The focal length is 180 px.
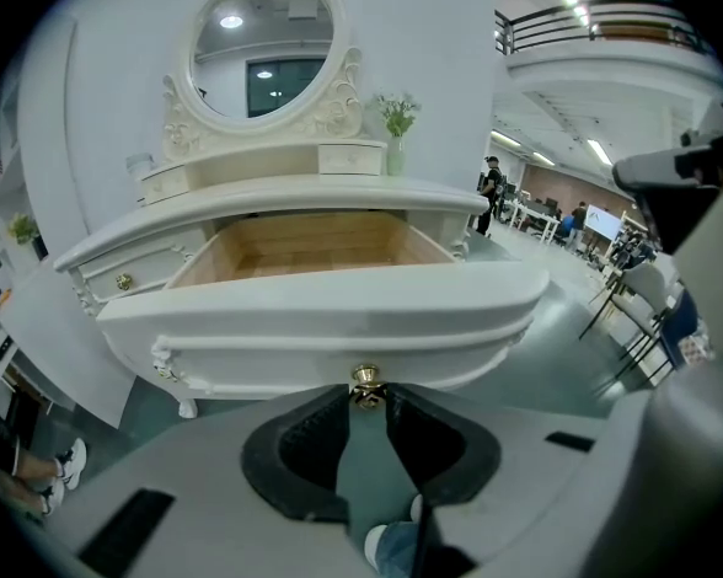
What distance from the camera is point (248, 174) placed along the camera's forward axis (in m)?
0.455

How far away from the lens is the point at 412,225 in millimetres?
322

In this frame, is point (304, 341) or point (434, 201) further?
point (434, 201)

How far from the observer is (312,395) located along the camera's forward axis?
0.265 feet

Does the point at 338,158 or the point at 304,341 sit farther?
the point at 338,158

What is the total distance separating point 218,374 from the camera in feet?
0.332

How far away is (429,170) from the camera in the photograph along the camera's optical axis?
2.076 ft

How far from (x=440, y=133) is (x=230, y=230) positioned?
2.541ft

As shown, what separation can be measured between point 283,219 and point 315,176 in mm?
190

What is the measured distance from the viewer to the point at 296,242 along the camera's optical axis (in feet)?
1.099

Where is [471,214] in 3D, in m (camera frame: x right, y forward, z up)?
(0.198, 0.291, 0.136)

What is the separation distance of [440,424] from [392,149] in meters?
0.663

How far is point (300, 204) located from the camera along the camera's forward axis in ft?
0.737

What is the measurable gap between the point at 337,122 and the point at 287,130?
0.504ft

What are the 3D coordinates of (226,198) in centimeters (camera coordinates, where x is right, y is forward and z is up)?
(-18.0, 20.2, 12.1)

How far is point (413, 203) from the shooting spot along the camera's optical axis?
244 mm

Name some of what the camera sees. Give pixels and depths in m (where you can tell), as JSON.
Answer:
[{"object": "oval mirror", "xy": [264, 49]}, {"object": "small gold knob", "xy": [367, 378], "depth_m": 0.102}, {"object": "drawer", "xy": [327, 320], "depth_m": 0.094}]

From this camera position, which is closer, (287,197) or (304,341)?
(304,341)
